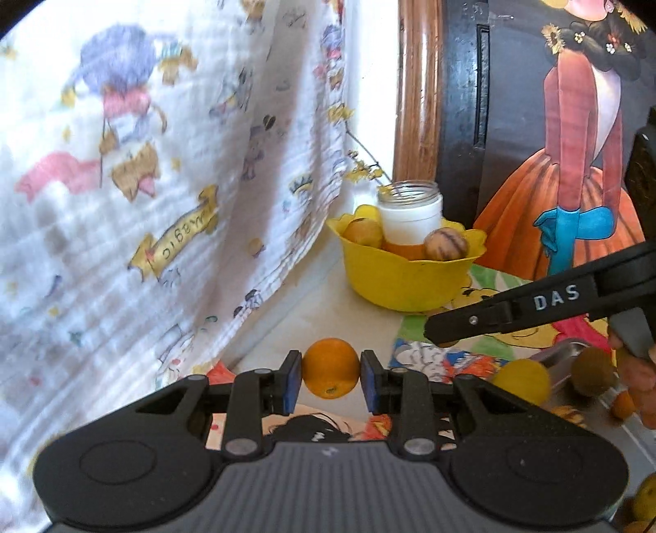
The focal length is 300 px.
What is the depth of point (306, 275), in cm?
42.7
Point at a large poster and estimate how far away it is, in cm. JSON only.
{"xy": [550, 184], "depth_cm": 56.7}
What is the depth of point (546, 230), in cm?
61.9
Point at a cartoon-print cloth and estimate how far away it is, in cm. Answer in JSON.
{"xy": [171, 141], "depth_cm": 12.3}
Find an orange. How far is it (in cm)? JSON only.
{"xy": [331, 363], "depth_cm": 15.1}
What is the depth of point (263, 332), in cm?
33.9
